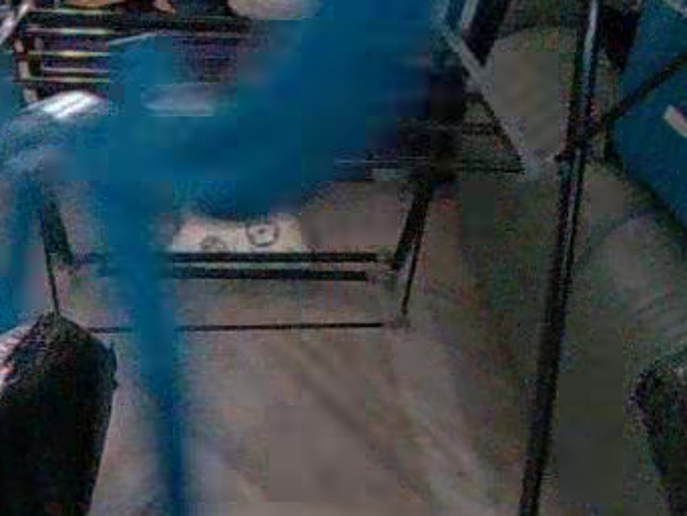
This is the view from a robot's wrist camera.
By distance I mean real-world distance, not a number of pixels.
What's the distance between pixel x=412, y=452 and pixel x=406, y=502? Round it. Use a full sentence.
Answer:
The vector from pixel x=412, y=452 to pixel x=406, y=502 has a length of 8 cm.
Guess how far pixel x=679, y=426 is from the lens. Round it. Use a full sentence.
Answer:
The camera sees pixel x=679, y=426 at a depth of 9 cm.
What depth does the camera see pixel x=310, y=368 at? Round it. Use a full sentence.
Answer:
The depth at pixel x=310, y=368 is 113 cm.
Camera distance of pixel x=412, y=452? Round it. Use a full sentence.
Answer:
From the lens, pixel x=412, y=452 is about 101 cm away.
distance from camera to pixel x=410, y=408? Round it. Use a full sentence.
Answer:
The depth of pixel x=410, y=408 is 107 cm.
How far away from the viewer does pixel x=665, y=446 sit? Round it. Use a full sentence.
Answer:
The distance between the lens and pixel x=665, y=446 is 10 cm.
